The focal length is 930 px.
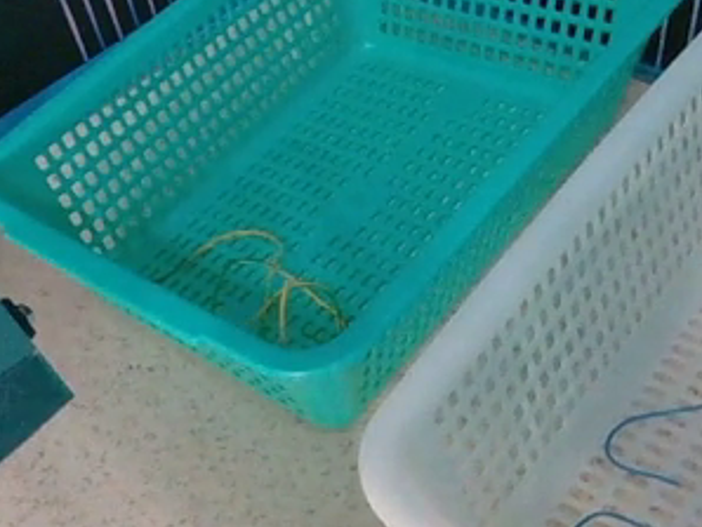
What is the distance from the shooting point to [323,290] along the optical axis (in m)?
0.523

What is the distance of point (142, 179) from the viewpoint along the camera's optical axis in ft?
1.862

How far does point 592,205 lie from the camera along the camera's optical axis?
40.7 cm

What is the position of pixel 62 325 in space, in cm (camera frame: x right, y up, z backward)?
(-17.4, -3.7, -54.0)

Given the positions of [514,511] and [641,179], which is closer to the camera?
[514,511]

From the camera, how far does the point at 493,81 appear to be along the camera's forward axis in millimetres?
631

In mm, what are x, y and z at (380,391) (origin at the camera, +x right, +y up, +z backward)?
(14, -65, -468)

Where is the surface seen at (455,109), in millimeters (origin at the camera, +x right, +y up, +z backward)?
(65, 98, -619)

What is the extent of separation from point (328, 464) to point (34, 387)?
33.3cm

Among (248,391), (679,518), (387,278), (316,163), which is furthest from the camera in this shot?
(316,163)

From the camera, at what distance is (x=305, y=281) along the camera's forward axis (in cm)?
53.0

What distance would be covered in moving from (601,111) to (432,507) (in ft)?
0.852

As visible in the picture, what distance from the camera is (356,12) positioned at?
2.200ft

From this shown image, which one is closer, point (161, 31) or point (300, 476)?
point (300, 476)

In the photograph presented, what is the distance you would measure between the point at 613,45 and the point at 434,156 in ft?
0.469

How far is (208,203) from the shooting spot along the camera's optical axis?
0.591 m

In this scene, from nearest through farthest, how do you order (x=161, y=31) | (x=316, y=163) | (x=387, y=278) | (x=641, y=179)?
(x=641, y=179)
(x=387, y=278)
(x=161, y=31)
(x=316, y=163)

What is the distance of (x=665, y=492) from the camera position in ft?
1.353

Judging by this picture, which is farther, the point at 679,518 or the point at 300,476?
the point at 300,476

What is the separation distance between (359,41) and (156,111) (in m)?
0.179

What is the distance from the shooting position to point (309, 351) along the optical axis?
0.363 metres

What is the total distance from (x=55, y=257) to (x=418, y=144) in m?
0.261

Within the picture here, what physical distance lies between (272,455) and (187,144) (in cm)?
22.7
